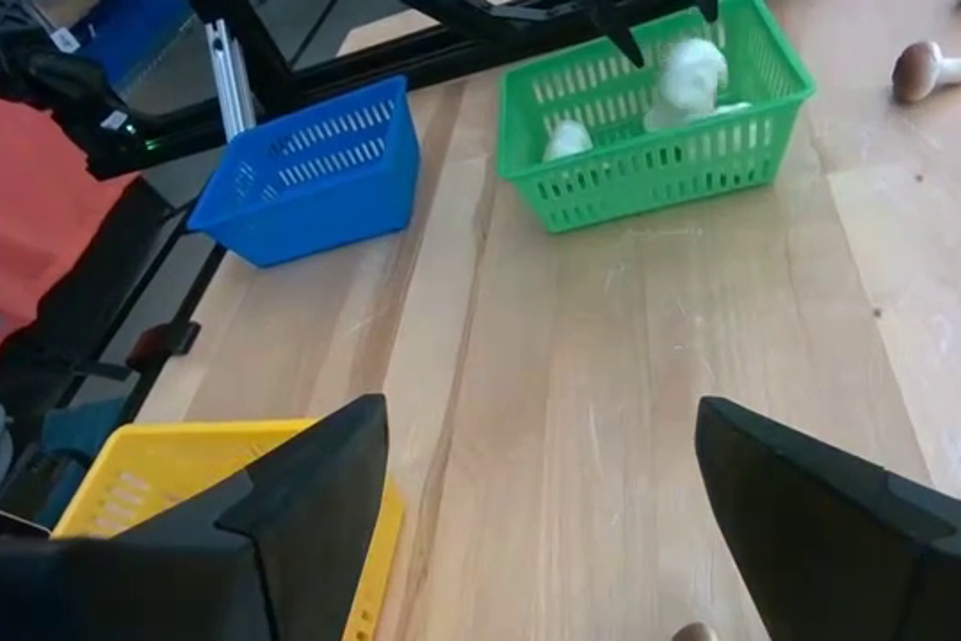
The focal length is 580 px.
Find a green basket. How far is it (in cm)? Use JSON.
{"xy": [645, 170], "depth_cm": 29.3}
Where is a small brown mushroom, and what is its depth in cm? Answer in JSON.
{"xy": [926, 70], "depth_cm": 29.1}
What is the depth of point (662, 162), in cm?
29.0
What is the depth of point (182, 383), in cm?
37.6
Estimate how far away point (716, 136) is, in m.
0.27
